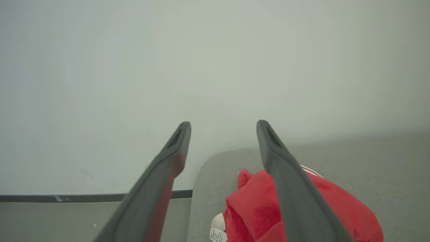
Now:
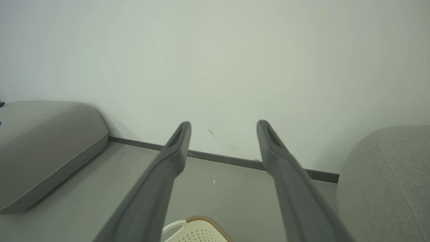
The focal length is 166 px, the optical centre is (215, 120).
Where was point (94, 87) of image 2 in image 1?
out of view
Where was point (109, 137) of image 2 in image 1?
out of view
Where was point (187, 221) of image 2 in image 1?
out of view
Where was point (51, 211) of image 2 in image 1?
out of view
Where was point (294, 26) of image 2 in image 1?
[147, 64]
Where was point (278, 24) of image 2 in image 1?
[134, 61]
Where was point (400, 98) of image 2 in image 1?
[237, 121]
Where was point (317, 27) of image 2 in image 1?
[166, 67]
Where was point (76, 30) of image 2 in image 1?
out of view
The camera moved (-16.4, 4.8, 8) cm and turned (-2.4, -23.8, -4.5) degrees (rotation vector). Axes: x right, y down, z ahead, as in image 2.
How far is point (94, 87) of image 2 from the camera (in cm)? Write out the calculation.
Match in image 1: out of view, so can't triangulate
Depth ≈ 90.4 cm
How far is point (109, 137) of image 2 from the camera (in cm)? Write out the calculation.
Match in image 1: out of view, so can't triangulate
Depth ≈ 113.6 cm
